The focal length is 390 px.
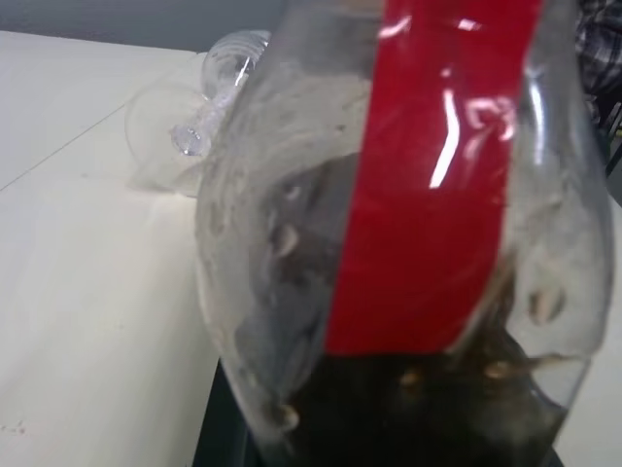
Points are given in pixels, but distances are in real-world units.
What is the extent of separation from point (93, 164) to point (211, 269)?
0.771 ft

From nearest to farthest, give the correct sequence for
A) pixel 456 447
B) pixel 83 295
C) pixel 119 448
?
1. pixel 456 447
2. pixel 119 448
3. pixel 83 295

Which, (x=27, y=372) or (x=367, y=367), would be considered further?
(x=27, y=372)

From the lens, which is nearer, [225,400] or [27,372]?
[225,400]

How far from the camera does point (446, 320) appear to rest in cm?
9.7

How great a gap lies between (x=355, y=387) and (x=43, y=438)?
5.39 inches

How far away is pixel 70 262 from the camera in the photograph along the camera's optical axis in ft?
0.689

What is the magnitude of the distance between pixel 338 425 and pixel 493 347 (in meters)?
0.050

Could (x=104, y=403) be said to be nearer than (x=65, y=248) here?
Yes

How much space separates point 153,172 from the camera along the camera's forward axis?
285 mm

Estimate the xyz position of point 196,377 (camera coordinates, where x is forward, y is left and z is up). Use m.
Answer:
(0.165, 0.049, -0.061)

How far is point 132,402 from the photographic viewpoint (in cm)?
15.4

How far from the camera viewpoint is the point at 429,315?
0.097 m

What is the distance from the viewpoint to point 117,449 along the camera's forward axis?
13.9 cm

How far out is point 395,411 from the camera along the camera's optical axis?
0.066 meters

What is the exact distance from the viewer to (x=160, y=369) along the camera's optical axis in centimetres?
16.6

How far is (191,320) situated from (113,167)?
0.546ft

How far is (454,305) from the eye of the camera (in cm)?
10.0

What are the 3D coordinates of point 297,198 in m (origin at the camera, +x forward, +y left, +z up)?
(0.111, 0.004, 0.011)

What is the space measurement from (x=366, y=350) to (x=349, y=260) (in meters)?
0.030

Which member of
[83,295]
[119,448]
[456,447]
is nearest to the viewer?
[456,447]

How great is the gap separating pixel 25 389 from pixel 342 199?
0.495 feet

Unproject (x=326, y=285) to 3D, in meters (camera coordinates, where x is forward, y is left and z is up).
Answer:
(0.091, -0.004, -0.011)
